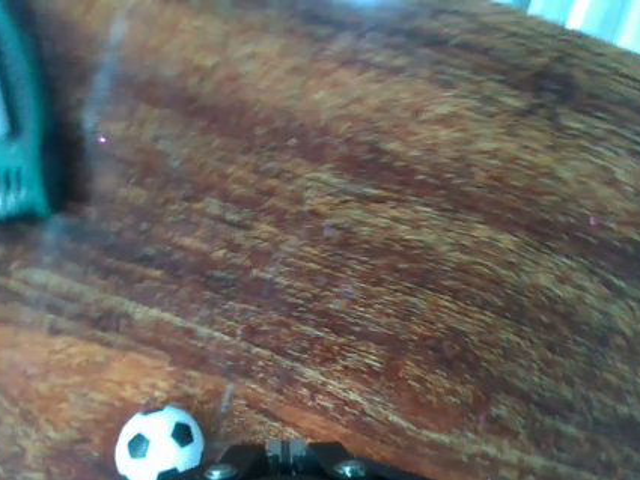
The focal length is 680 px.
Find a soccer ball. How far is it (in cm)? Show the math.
Pixel: (161, 437)
Edge pixels: (115, 459), (199, 427)
Span in the image = √((199 - 115)² + (459 - 427)²) = 90 px
Actual span ≈ 3.5 cm
Depth = focal length × actual span / span in the image = 680 × 3.5 / 90 = 26.4 cm
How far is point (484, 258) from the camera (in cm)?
29.2
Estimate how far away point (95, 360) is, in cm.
29.7
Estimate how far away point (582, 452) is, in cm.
29.9
